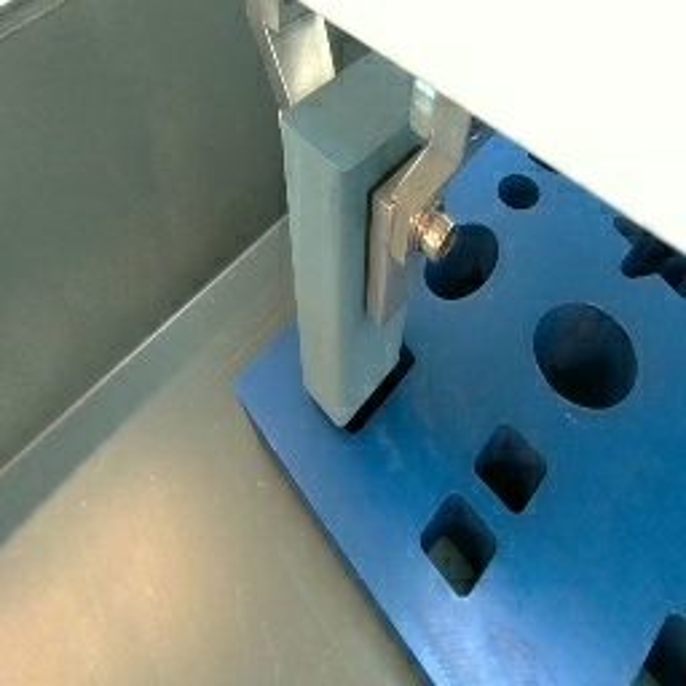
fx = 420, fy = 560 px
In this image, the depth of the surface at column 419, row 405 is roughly 19 cm.
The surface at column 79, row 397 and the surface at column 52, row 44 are 16 cm apart.
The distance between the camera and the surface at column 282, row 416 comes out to 19 cm.
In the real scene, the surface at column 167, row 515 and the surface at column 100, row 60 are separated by 19 cm, point to point.
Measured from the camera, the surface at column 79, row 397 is 27 cm away.
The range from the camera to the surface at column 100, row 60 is 22 cm.
